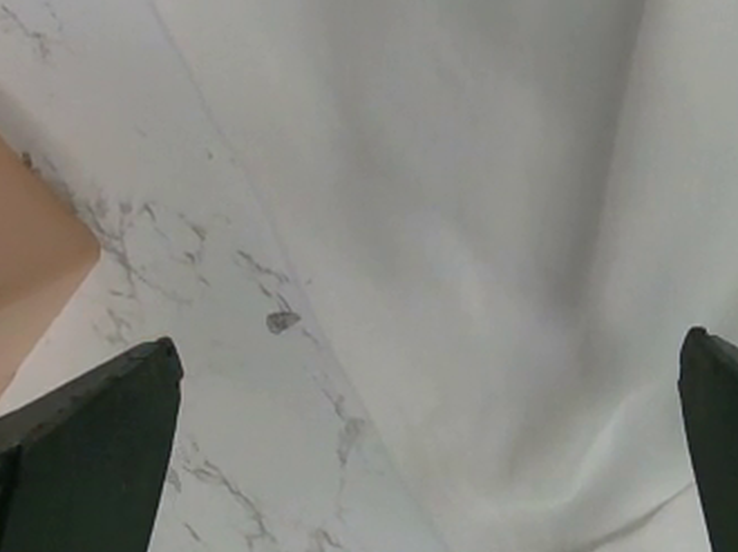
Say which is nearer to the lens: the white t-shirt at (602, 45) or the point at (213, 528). The white t-shirt at (602, 45) is closer.
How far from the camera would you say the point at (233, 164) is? 226 mm from the camera.
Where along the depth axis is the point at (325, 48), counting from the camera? Approximately 204 mm.
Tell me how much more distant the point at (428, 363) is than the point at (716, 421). 96 mm farther.
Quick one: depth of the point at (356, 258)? Depth: 221 mm.
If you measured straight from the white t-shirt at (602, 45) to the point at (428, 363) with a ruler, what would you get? About 90 mm, straight-line.
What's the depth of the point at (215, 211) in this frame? Estimated at 233 mm.
